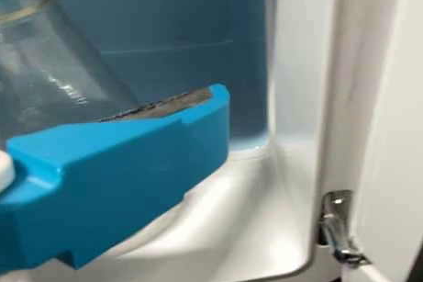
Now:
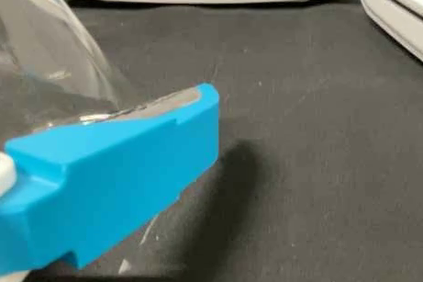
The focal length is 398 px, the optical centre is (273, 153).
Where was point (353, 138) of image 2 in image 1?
out of view
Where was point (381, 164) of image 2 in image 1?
out of view
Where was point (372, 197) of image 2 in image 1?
out of view
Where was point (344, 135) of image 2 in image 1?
out of view
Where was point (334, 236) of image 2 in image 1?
out of view
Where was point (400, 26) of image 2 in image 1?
out of view
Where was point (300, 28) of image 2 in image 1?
out of view
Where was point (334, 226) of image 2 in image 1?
out of view
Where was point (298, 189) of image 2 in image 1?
out of view
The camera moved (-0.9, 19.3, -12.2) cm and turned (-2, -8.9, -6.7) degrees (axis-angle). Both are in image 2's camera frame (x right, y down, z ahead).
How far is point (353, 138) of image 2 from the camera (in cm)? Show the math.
Match in image 1: out of view, so can't triangulate
Depth by eye: about 21.4 cm
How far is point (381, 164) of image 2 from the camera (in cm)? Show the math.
Match in image 1: out of view, so can't triangulate
Depth by eye: about 20.0 cm
